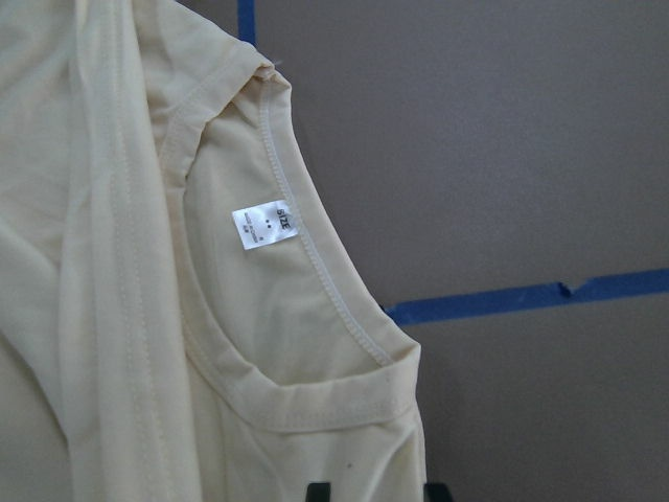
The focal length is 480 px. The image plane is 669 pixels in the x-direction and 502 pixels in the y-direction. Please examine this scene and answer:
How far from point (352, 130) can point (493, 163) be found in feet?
0.233

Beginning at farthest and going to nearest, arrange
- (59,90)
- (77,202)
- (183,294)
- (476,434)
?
(59,90), (77,202), (183,294), (476,434)

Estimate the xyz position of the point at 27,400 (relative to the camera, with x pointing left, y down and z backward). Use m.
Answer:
(0.130, 0.064, -0.204)

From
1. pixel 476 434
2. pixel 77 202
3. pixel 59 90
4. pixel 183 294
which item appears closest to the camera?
pixel 476 434

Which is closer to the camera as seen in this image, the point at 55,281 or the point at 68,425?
the point at 68,425

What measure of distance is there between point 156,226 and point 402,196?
0.378 ft

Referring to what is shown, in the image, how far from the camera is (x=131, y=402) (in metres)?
0.189

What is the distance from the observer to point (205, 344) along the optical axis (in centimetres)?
20.4

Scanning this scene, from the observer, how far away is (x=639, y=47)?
24.2cm

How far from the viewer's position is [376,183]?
0.231 metres

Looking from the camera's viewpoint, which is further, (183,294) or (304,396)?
(183,294)

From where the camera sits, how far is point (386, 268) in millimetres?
215

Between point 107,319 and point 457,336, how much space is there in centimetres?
14.8

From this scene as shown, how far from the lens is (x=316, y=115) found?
251mm

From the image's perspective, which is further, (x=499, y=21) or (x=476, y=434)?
(x=499, y=21)

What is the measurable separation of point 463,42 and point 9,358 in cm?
26.7

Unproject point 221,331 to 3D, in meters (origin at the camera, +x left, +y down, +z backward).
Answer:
(0.049, 0.035, -0.206)

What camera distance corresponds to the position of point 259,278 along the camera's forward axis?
21.3 centimetres

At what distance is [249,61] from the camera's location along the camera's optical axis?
25.2cm

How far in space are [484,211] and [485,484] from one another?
4.42 inches

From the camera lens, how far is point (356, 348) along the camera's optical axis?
19.4cm

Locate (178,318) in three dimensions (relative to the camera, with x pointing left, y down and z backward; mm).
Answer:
(66, 29, -204)

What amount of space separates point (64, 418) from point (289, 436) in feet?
0.302
